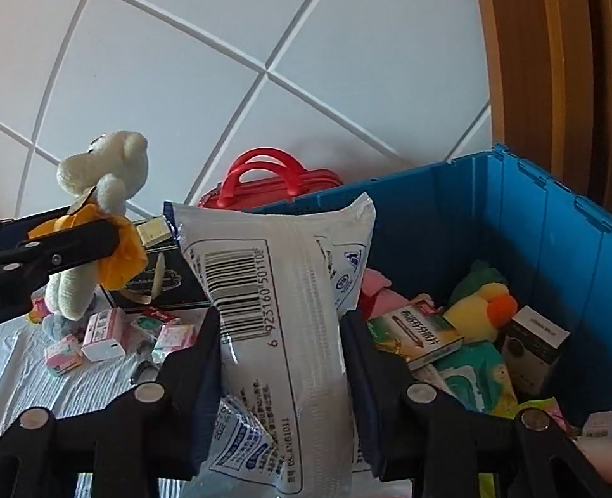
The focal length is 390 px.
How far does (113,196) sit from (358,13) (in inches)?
25.92

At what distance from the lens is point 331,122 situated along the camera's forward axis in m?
0.759

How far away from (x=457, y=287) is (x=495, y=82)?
38.9cm

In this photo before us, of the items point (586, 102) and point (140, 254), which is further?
point (586, 102)

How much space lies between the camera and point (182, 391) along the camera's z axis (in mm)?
80

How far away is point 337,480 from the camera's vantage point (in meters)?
0.099

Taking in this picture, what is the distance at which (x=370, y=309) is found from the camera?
0.482 m

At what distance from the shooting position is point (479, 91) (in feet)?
2.357

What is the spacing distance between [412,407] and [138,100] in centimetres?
81.8

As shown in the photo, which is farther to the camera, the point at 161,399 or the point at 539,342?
the point at 539,342

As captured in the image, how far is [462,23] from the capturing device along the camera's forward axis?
0.643 meters

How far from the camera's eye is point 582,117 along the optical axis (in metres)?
0.585

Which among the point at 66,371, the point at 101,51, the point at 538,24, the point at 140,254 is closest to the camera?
the point at 140,254

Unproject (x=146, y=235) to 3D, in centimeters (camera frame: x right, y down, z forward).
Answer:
(-32.7, -2.4, 75.5)

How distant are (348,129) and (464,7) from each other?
0.359m

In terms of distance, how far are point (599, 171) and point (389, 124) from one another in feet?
1.604

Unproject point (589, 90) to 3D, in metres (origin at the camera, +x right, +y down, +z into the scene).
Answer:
(0.549, -0.286, 0.554)

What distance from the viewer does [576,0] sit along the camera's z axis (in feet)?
1.523

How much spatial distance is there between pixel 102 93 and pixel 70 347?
1.835 feet

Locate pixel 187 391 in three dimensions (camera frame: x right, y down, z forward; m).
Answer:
(-0.026, 0.032, 0.080)

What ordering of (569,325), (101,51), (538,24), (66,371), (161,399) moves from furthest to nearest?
(66,371), (101,51), (538,24), (569,325), (161,399)

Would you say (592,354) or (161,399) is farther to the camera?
(592,354)

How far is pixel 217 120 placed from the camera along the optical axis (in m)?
0.753
